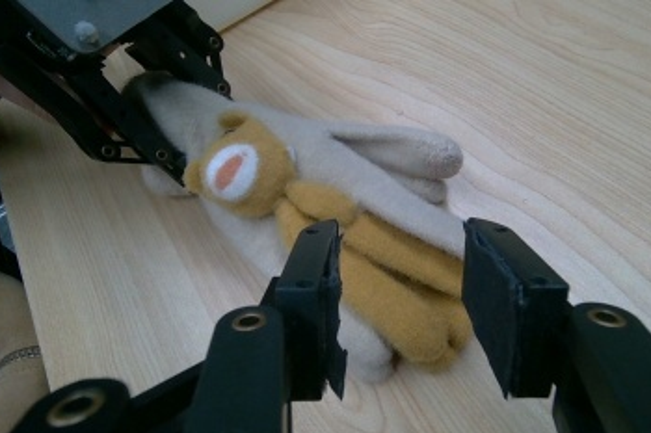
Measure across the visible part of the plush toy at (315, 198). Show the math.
Actual size ≈ 9.1 cm
Edge pixels: (251, 259), (392, 127)
Apparent size = sqrt((392 - 251)^2 + (259 - 127)^2) = 193 px
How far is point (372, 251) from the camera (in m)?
0.166
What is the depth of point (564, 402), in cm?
7.0
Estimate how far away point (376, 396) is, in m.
0.166
